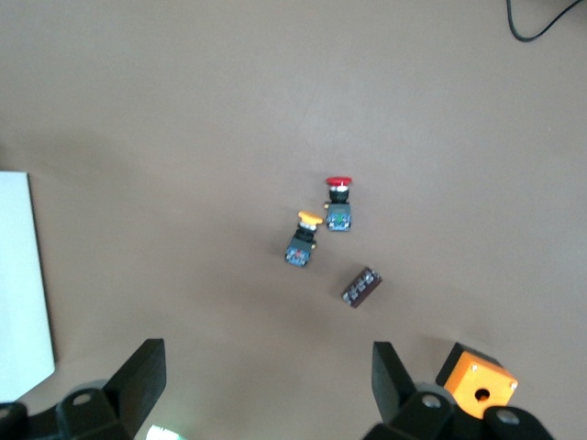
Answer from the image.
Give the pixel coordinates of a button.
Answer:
(x=300, y=246)
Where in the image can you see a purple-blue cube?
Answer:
Can't see any purple-blue cube.
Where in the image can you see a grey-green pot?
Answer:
No grey-green pot visible.
